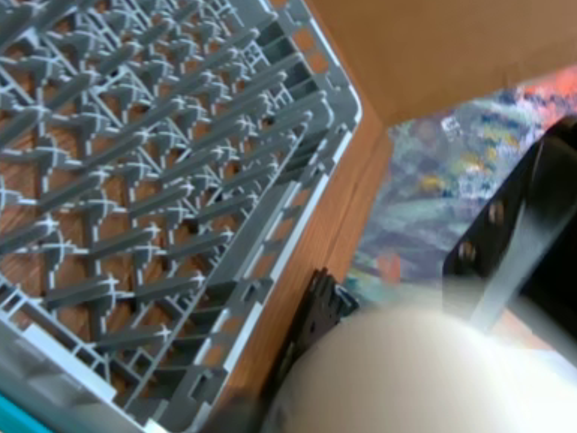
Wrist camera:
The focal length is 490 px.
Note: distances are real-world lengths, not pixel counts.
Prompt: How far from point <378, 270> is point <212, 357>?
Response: About 82.3 cm apart.

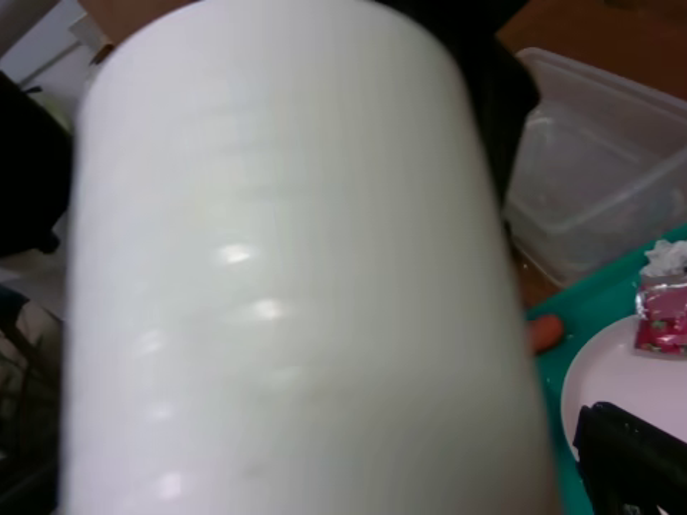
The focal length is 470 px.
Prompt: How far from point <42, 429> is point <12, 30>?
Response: About 242.9 cm apart.

